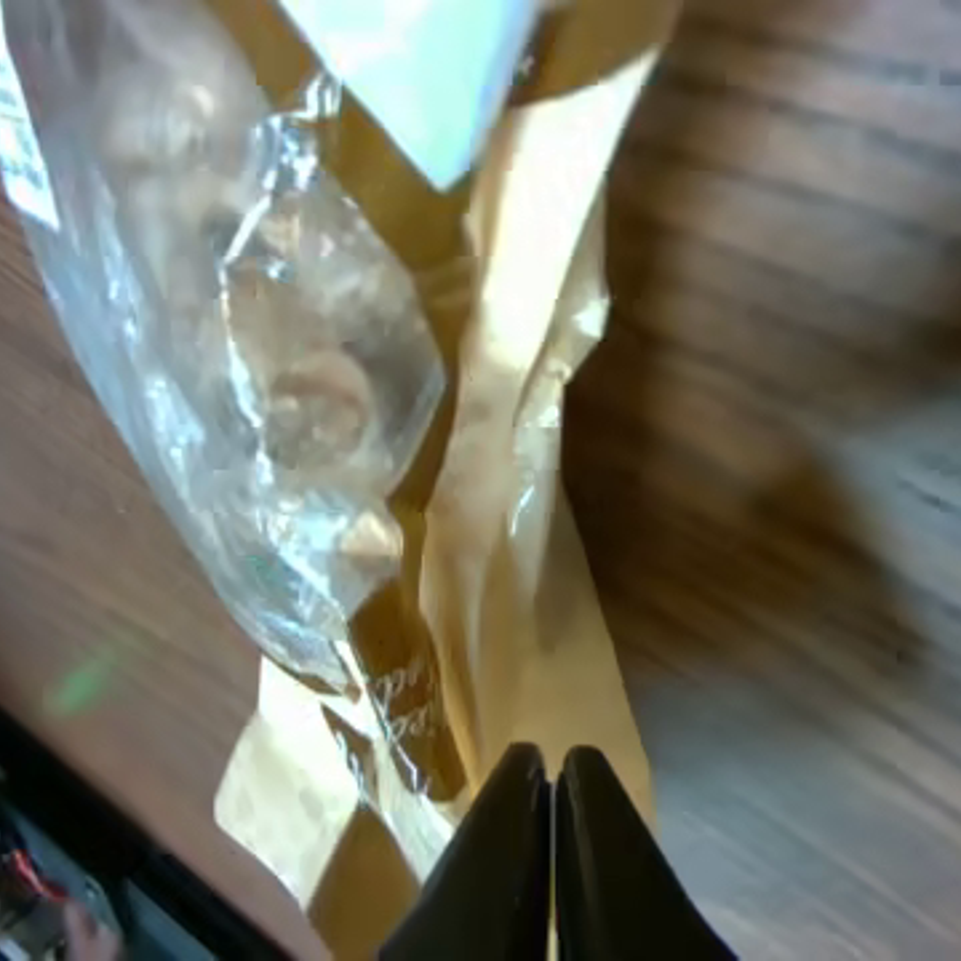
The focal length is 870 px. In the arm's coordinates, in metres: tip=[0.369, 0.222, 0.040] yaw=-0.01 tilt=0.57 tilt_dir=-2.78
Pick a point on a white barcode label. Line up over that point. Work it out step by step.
White barcode label: at (12, 129)
Spot straight below the gripper: (710, 558)
Offset right in the picture: about -0.100 m
Offset up in the picture: about 0.053 m
Picture right, in the arm's axes = (cos(yaw), sin(yaw)) = (cos(-0.01), sin(-0.01)) = (1.000, -0.010)
Picture up, in the arm's axes = (-sin(yaw), cos(yaw)) = (0.010, 1.000)
Move = offset right * picture right + offset up * picture up = -0.100 * (1.000, -0.010) + 0.053 * (0.010, 1.000) = (-0.099, 0.054) m
New position = tip + move = (0.369, 0.222) + (-0.099, 0.054) = (0.270, 0.276) m
Length of the move = sqrt((-0.099)^2 + 0.054^2) = 0.113 m
Lined up before moving (within 0.02 m)? 0.113 >= 0.02, so no
